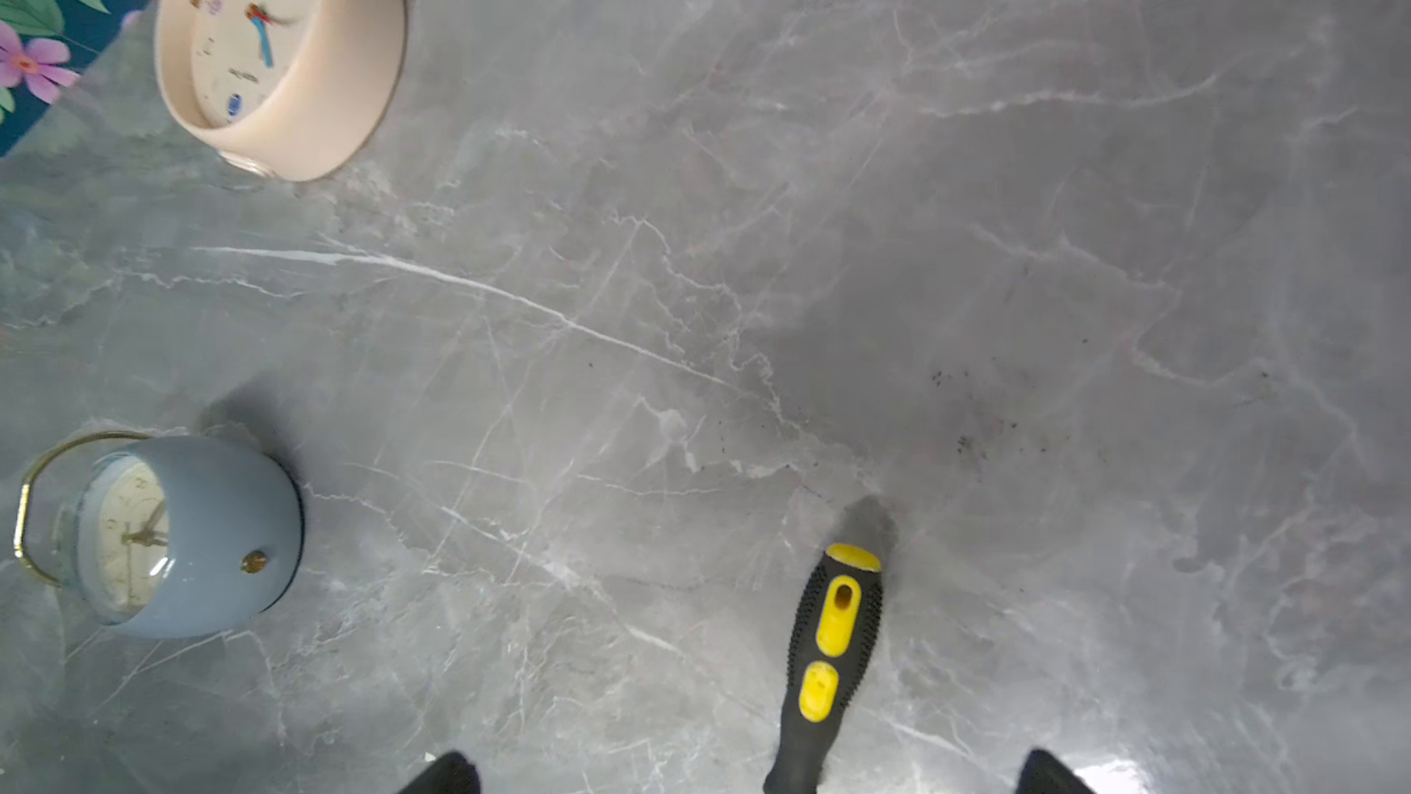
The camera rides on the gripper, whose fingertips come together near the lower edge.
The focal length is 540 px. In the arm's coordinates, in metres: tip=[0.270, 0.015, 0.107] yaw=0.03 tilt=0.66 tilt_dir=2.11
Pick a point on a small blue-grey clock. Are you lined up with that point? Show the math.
Small blue-grey clock: pixel (181, 523)
Going straight down, the gripper lands at: (817, 673)
Error right in the image: about -0.259 m
Error up in the image: about 0.044 m
Image right, in the arm's axes = (cos(yaw), sin(yaw)) = (cos(0.03), sin(0.03)) = (1.000, 0.030)
Image up, in the arm's axes = (-sin(yaw), cos(yaw)) = (-0.030, 1.000)
Move = error right * image right + error up * image up = -0.259 * (1.000, 0.030) + 0.044 * (-0.030, 1.000) = (-0.260, 0.036) m
New position = tip + move = (0.270, 0.015) + (-0.260, 0.036) = (0.010, 0.051) m
Distance to move = sqrt((-0.260)^2 + 0.036^2) = 0.262 m
Lined up (within 0.02 m)? 0.262 >= 0.02, so no
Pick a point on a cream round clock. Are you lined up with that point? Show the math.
Cream round clock: pixel (278, 75)
Going straight down, the gripper lands at: (817, 673)
Error right in the image: about -0.244 m
Error up in the image: about 0.236 m
Image right, in the arm's axes = (cos(yaw), sin(yaw)) = (cos(0.03), sin(0.03)) = (1.000, 0.030)
Image up, in the arm's axes = (-sin(yaw), cos(yaw)) = (-0.030, 1.000)
Move = error right * image right + error up * image up = -0.244 * (1.000, 0.030) + 0.236 * (-0.030, 1.000) = (-0.251, 0.229) m
New position = tip + move = (0.270, 0.015) + (-0.251, 0.229) = (0.019, 0.244) m
Distance to move = sqrt((-0.251)^2 + 0.229^2) = 0.340 m
Lined up (within 0.02 m)? 0.340 >= 0.02, so no
